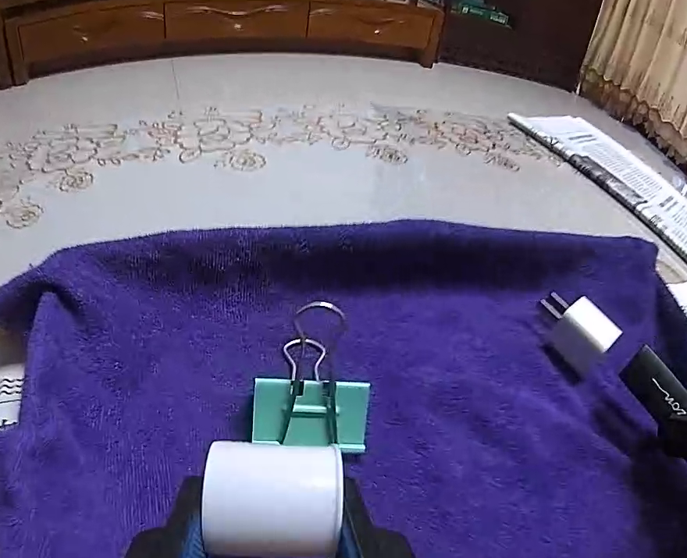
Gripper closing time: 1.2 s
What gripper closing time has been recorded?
The recorded gripper closing time is 1.2 s.
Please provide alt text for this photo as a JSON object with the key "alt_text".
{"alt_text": "Several small objects resting on a fuzzy cloth, with a pale floral-patterned surface and wooden furniture behind it."}
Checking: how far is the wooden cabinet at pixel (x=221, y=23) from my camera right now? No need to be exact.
Close to 165 cm.
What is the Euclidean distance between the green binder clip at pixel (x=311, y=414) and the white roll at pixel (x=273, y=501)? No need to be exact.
About 7 cm.
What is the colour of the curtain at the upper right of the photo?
The curtain is beige.
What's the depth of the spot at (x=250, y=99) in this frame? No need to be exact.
Estimated at 144 cm.
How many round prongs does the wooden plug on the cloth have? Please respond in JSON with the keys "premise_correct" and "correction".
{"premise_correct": false, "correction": "The plug is not wooden; it is a white charger plug with two visible prongs."}
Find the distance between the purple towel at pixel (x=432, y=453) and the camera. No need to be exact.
It's roughly 17 cm from the lens.
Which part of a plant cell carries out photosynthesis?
The chloroplast
